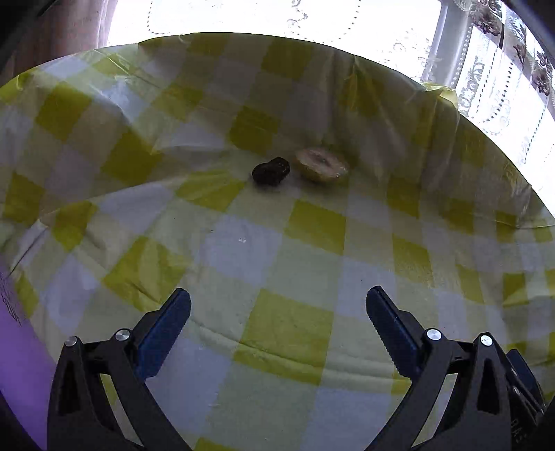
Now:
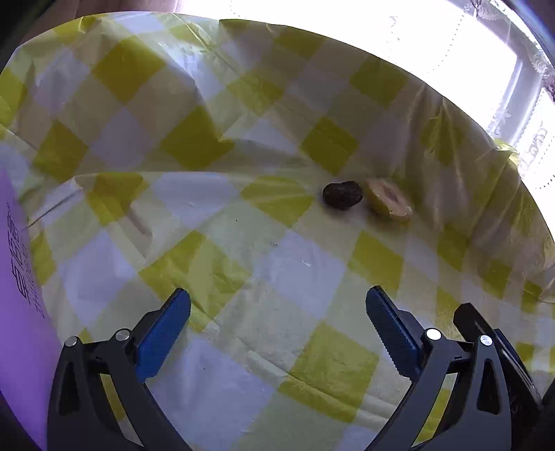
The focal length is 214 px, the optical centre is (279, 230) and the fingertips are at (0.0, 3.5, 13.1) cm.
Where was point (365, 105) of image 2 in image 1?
[278, 85]
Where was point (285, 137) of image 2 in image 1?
[210, 133]
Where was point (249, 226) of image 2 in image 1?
[186, 220]
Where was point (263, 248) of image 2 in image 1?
[200, 237]
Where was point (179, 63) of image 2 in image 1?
[104, 95]
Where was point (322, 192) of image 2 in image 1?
[251, 174]
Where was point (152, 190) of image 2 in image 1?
[102, 211]
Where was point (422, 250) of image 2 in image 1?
[368, 205]
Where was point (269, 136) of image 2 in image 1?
[195, 137]
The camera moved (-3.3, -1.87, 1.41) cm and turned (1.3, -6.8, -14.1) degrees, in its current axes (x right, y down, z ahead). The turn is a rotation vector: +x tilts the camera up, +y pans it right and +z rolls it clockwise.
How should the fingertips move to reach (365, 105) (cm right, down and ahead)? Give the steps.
Match in image 1: (278, 85)
Lens distortion: too large to triangulate
Depth ~ 21.2 cm
Right of the camera ~ 10.4 cm
Down from the camera ~ -15.1 cm
From the fingertips = (right, down, depth) - fingertips = (10.4, -15.1, 21.2) - (0.0, 3.5, 13.1) = (10.4, -18.6, 8.1) cm
Between the fingers? no
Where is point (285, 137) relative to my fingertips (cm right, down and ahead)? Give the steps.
Match in image 1: (210, 133)
Lens distortion: too large to triangulate
Depth ~ 23.8 cm
Right of the camera ~ 0.8 cm
Down from the camera ~ -11.1 cm
From the fingertips = (right, down, depth) - fingertips = (0.8, -11.1, 23.8) - (0.0, 3.5, 13.1) = (0.8, -14.6, 10.7) cm
Between the fingers? no
